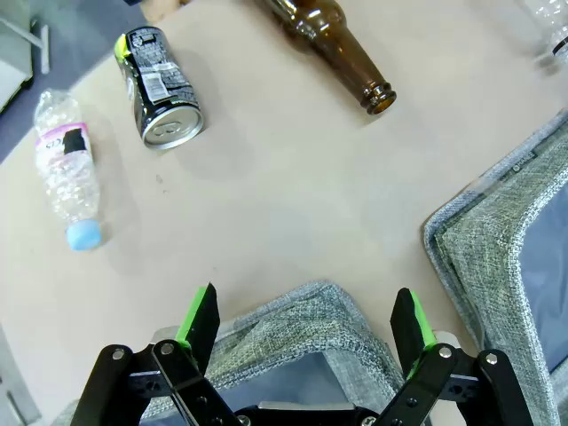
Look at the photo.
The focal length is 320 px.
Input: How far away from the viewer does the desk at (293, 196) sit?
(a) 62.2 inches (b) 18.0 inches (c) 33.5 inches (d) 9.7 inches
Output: d
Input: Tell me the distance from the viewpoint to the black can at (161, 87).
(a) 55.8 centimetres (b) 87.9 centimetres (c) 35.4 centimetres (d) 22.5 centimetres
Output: d
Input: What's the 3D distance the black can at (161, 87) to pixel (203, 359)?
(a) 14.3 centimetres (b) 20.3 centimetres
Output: b
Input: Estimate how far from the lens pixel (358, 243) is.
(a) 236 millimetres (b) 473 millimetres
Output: a
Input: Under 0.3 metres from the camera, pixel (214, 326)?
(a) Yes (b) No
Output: a
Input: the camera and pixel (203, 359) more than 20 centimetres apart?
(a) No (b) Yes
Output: a
